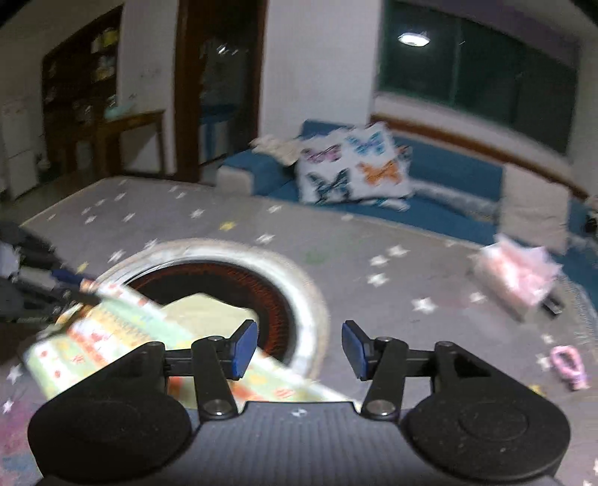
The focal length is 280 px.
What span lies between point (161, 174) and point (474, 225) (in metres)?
2.676

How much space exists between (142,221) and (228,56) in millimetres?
3482

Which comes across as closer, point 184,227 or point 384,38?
point 184,227

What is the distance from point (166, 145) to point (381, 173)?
2.001 m

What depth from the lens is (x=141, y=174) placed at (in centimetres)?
253.5

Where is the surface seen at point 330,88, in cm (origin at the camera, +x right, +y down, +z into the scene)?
(21.4, -117.0, 163.5)

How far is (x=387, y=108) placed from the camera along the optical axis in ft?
6.273

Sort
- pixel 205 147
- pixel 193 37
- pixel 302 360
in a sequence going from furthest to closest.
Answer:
pixel 205 147 > pixel 193 37 > pixel 302 360

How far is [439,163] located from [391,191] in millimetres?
482

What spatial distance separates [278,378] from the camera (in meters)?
0.211

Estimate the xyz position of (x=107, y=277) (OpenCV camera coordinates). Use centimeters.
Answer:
(-28.6, 2.9, 34.2)

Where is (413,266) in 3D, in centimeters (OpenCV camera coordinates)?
(15.8, 1.0, 36.1)

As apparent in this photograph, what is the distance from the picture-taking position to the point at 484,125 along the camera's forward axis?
1692 mm

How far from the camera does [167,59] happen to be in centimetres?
177.4

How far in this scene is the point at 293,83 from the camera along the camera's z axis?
5.524 feet

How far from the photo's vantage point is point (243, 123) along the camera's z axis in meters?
3.239

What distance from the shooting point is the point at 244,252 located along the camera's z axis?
395 mm

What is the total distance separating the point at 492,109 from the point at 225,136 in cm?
301.4

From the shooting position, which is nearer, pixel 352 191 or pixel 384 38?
pixel 352 191

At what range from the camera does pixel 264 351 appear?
0.823 ft

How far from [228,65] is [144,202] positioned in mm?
3339

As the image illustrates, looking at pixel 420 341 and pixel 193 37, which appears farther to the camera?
pixel 193 37

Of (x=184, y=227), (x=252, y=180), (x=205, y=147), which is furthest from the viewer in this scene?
(x=205, y=147)
